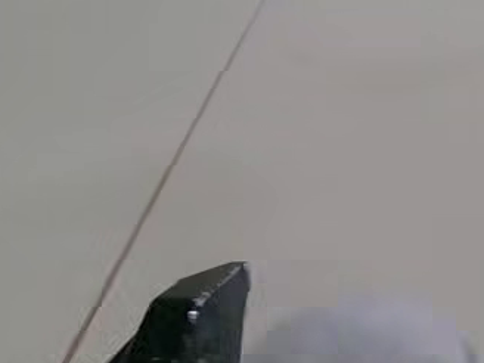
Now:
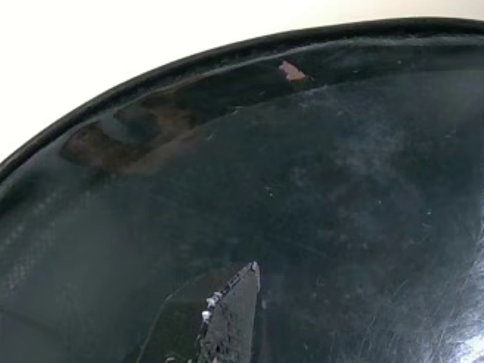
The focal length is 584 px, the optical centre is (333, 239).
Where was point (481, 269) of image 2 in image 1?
out of view
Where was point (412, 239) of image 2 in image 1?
out of view
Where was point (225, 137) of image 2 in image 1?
out of view
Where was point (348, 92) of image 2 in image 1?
out of view
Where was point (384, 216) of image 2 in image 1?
out of view
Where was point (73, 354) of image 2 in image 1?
out of view
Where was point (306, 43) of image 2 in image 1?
out of view
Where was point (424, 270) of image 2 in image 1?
out of view
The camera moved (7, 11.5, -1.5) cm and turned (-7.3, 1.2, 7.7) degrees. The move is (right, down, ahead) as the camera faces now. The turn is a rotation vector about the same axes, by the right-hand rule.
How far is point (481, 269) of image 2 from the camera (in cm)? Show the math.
Same point in image 1: out of view, so can't triangulate
Estimated depth ≈ 10.9 cm
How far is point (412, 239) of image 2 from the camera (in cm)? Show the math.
Same point in image 1: out of view, so can't triangulate
Estimated depth ≈ 11.5 cm
